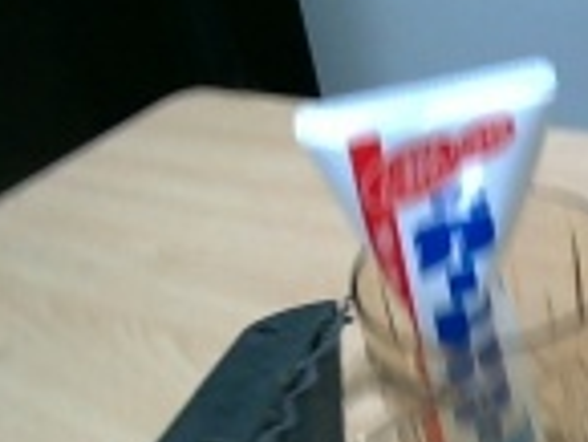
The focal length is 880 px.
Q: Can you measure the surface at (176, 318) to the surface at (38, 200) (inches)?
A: Approx. 7.9in
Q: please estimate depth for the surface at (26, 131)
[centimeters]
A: Approx. 150.4cm
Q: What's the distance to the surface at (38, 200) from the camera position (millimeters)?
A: Approx. 608mm
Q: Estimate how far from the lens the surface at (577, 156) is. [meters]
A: Approx. 0.482m
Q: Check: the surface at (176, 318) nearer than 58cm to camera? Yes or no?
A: Yes
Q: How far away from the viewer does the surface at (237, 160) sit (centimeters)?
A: Approx. 58.7cm
